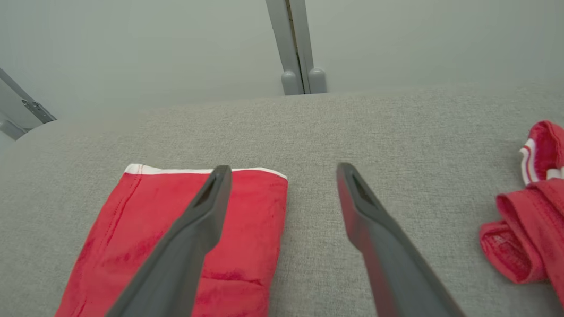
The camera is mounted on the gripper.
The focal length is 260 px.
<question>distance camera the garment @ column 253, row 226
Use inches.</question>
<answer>Around 7.5 inches</answer>
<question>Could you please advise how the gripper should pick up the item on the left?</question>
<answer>Pinch an edge and lift gently.</answer>
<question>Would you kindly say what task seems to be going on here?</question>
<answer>The gripper seems to be handling or folding red cloth items on a grey surface.</answer>
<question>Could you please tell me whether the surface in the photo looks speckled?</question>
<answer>Yes, it does.</answer>
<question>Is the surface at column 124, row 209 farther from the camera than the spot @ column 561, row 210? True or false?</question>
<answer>True</answer>
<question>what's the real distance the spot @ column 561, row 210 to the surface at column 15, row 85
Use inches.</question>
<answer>Around 55.1 inches</answer>
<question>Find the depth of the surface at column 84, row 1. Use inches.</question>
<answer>Around 23.3 inches</answer>
